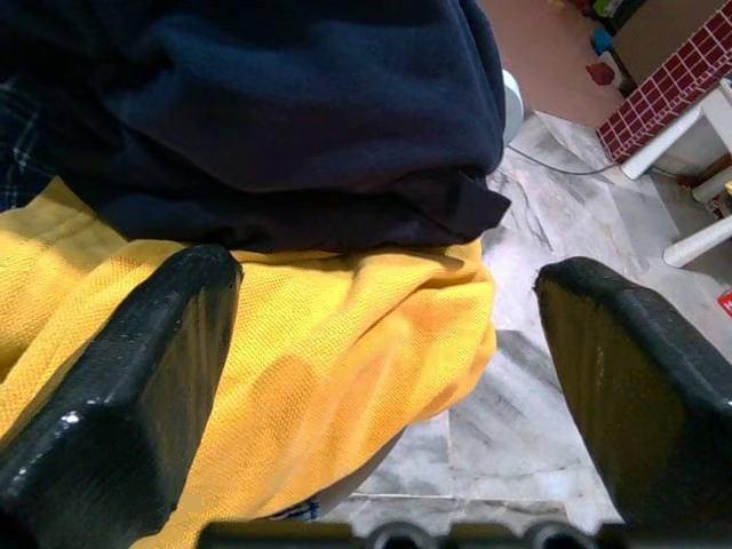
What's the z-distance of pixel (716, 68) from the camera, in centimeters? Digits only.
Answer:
145.5
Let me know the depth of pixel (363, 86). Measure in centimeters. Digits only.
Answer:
13.0
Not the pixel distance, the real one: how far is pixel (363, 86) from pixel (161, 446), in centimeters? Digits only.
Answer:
10.4
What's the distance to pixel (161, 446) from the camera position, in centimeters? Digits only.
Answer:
6.6
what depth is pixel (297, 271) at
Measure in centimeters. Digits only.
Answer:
16.1
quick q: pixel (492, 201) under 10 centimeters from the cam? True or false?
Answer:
false
